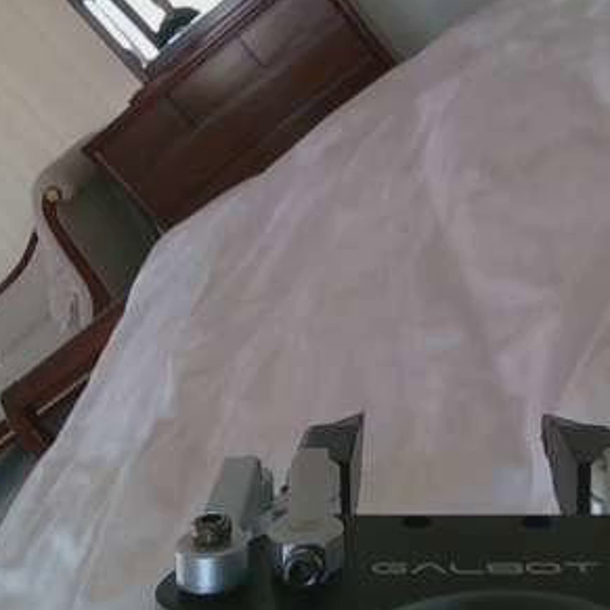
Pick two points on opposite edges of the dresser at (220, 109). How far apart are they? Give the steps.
Actual size ≈ 111.1 cm
Edge pixels: (124, 187), (351, 5)
Size in the image = √((351 − 124)² + (187 − 5)²) = 291 px
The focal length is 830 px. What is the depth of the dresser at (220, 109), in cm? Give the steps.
Distance from the camera = focal length × actual size ÷ size in the image = 830 × 111.1 ÷ 291 = 316.9 cm
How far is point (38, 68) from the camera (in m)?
3.427
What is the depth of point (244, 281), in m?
1.065
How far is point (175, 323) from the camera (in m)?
1.110
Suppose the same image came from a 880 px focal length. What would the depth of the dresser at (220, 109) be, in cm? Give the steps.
Distance from the camera = focal length × actual size ÷ size in the image = 880 × 111.1 ÷ 291 = 336.0 cm
